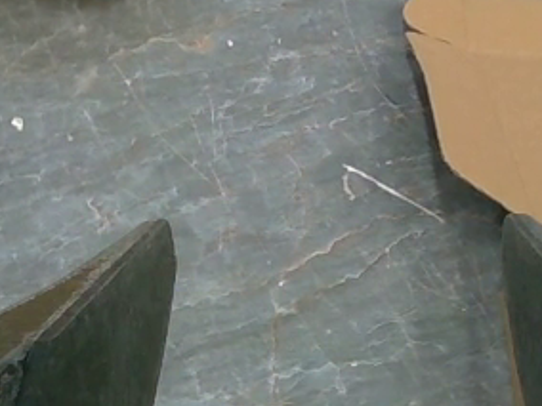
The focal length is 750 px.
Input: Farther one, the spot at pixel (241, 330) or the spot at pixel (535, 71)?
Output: the spot at pixel (535, 71)
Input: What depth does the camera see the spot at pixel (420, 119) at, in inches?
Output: 18.6 inches
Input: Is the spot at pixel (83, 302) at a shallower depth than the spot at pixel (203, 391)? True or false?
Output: true
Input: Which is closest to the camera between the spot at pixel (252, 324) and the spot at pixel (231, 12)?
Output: the spot at pixel (252, 324)
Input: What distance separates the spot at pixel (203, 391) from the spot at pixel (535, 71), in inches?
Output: 11.7 inches
